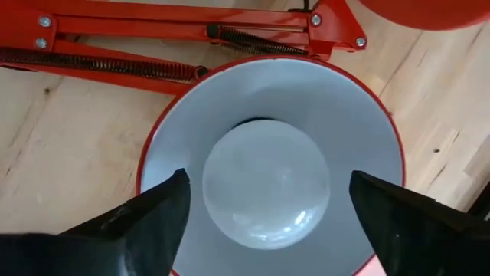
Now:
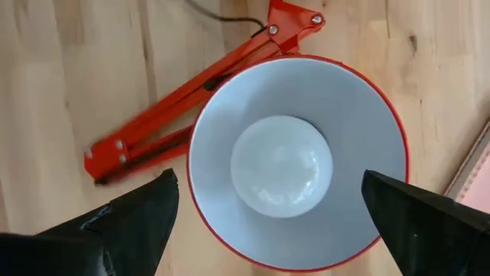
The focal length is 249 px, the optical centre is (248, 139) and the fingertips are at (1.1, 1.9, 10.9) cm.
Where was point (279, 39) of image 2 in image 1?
[314, 34]
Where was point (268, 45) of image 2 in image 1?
[300, 32]
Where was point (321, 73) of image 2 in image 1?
[349, 99]
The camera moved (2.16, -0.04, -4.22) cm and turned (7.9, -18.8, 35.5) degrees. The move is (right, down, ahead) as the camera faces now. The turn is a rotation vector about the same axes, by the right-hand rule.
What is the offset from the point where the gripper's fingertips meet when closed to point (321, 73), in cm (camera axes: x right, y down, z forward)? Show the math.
Match in image 1: (349, 99)
Lens distortion: small
With the camera's turn undone = (349, 99) rotated by (-7.9, 18.8, -35.5) degrees = (409, 42)
Parallax in x = 409 - 321 = 88 px
Pixels from centre = 409 - 248 = 161 px
Depth = (focal length * move right - pixels from centre * move ahead) / parallax = (249 * 2.16 - 161 * (-4.22)) / 88 = (537.84 - (-679.42)) / 88 = 1217.26 / 88 = 13.8 cm
Right of the camera = (x - centre x) * depth / focal length = (321 - 248) * 13.8 / 249 = 4.0 cm
Down from the camera = (y - centre y) * depth / focal length = (73 - 139) * 13.8 / 249 = -3.7 cm
Offset = (right, down, depth) - fingertips = (4.0, -3.7, 13.8) - (1.1, 1.9, 10.9) = (2.9, -5.6, 2.9) cm
Between the fingers? no
